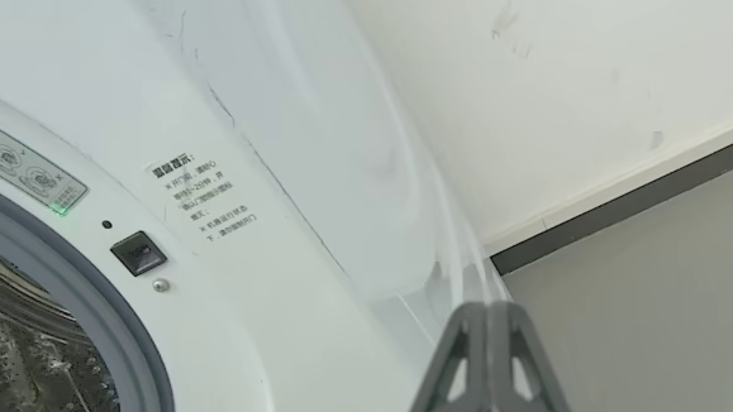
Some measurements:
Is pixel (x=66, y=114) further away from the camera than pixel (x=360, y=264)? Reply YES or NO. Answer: NO
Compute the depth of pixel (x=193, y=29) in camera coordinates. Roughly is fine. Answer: It's roughly 34 cm from the lens.
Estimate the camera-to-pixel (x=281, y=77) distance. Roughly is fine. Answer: The camera is 42 cm from pixel (x=281, y=77).
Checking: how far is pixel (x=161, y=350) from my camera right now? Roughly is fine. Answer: It's 41 cm away.
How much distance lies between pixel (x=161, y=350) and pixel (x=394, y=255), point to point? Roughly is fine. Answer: 17 cm or so.
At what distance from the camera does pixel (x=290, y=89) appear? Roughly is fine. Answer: Approximately 43 cm.
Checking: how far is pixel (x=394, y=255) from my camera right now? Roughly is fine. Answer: About 46 cm from the camera.
